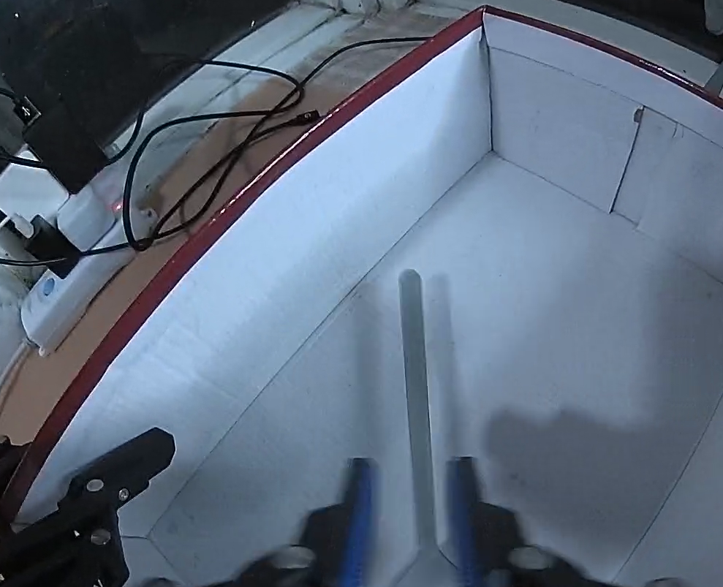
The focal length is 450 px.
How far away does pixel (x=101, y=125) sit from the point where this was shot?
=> 34 cm
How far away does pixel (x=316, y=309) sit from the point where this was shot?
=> 22 cm
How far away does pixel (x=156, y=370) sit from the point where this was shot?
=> 15 cm
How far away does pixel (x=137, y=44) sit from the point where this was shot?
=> 32 cm
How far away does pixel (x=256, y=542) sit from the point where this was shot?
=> 18 cm
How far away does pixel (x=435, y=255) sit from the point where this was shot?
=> 24 cm
